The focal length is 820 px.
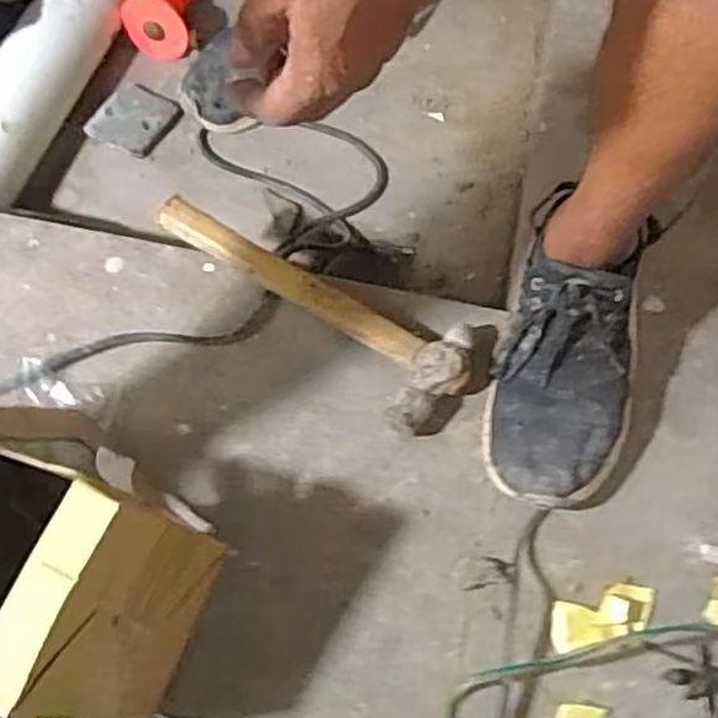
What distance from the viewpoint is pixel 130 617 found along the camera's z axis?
53.3 centimetres

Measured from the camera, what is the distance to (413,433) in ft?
2.240

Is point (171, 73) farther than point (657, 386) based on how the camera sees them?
Yes

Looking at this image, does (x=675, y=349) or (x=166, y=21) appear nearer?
(x=675, y=349)

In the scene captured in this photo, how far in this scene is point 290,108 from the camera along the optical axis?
419 millimetres

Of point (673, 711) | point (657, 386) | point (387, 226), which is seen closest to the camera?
point (673, 711)

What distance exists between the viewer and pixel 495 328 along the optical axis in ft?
2.384

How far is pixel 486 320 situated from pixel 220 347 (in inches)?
9.33

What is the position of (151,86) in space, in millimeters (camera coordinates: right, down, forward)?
(-238, -313, 937)

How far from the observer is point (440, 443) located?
68.2 centimetres

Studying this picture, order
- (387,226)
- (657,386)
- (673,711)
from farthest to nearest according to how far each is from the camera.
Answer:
(387,226)
(657,386)
(673,711)

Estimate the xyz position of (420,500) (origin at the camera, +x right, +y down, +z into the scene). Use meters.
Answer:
(0.050, 0.115, 0.663)

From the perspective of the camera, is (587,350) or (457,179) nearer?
(587,350)

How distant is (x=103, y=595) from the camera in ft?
1.648

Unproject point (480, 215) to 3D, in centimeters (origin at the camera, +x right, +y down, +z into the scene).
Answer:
(13.3, -15.7, 88.9)

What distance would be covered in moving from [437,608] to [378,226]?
418mm

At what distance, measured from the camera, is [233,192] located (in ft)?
2.929

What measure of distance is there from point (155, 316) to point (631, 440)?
0.424m

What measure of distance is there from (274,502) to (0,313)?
11.64 inches

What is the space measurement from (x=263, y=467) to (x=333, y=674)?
0.558 feet

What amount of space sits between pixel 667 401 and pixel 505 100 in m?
0.425

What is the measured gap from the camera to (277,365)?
0.716m

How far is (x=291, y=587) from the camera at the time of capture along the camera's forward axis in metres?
0.641
